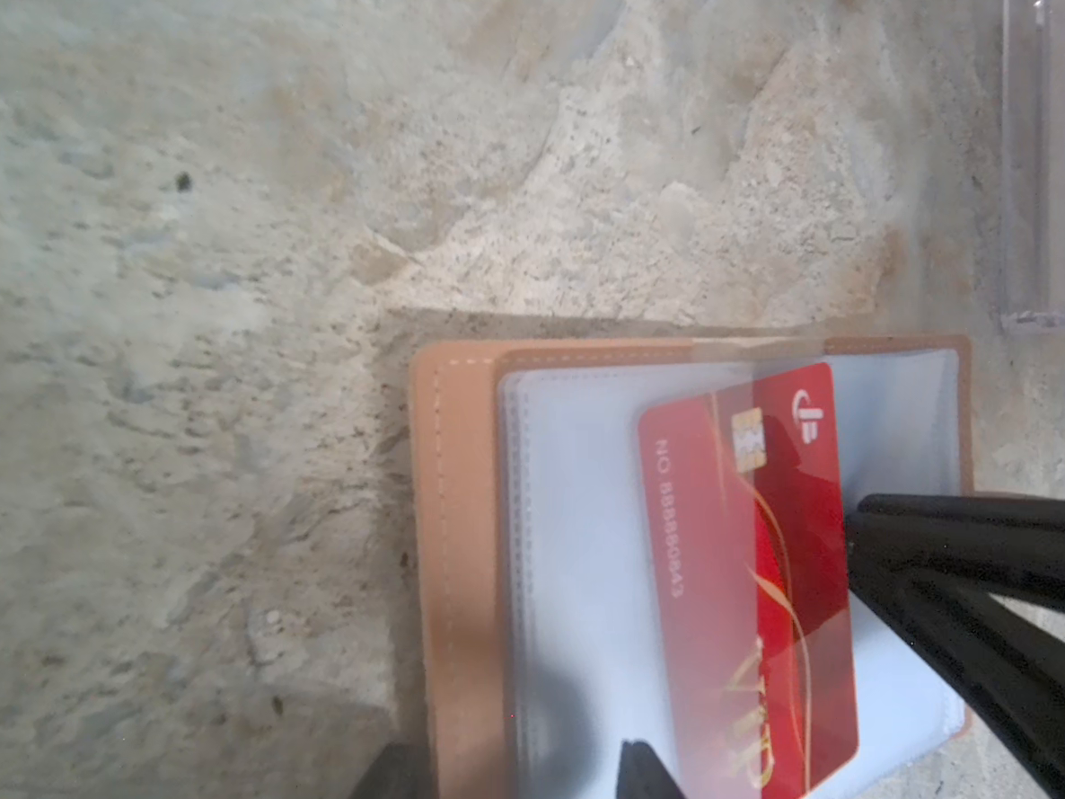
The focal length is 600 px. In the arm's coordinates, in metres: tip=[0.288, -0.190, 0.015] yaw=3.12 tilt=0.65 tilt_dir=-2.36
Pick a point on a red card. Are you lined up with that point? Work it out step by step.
Red card: at (741, 458)
Spot straight below the gripper: (506, 760)
Gap right in the picture ≈ 0.048 m
Gap up in the picture ≈ 0.044 m
Picture right, in the arm's axes = (cos(yaw), sin(yaw)) = (cos(3.12), sin(3.12)) = (-1.000, 0.022)
Picture up, in the arm's axes = (-sin(yaw), cos(yaw)) = (-0.022, -1.000)
Move = gap right · picture right + gap up · picture up = 0.048 · (-1.000, 0.022) + 0.044 · (-0.022, -1.000) = (-0.049, -0.043) m
Goal = tip + move = (0.288, -0.190) + (-0.049, -0.043) = (0.239, -0.233) m
Distance to move = √((-0.049)² + (-0.043)²) = 0.065 m
Lined up (within 0.02 m)? 0.065 ≥ 0.02, so no
